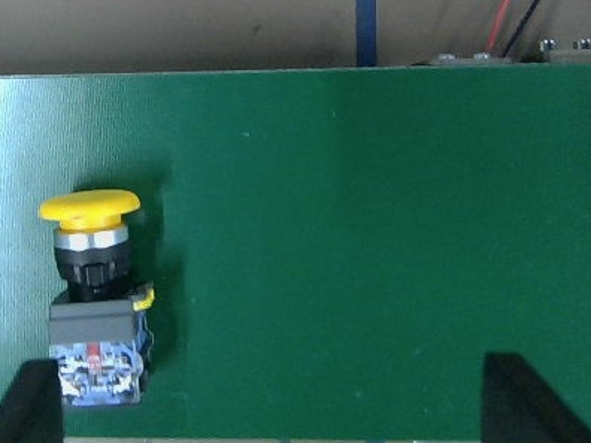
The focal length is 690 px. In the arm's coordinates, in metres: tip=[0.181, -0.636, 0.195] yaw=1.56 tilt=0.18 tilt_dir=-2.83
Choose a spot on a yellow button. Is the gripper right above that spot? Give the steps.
Yellow button: pixel (96, 211)
Spot straight below the gripper: (264, 280)
Gap right in the picture ≈ -0.063 m
Gap up in the picture ≈ 0.031 m
Picture right, in the arm's axes = (cos(yaw), sin(yaw)) = (cos(1.56), sin(1.56)) = (0.011, 1.000)
Picture up, in the arm's axes = (-sin(yaw), cos(yaw)) = (-1.000, 0.011)
Move = gap right × picture right + gap up × picture up = -0.063 × (0.011, 1.000) + 0.031 × (-1.000, 0.011) = (-0.032, -0.063) m
Goal = tip + move = (0.181, -0.636) + (-0.032, -0.063) = (0.149, -0.699) m
Length of the move = √((-0.032)² + (-0.063)²) = 0.071 m
Lined up (within 0.02 m)? 0.071 ≥ 0.02, so no
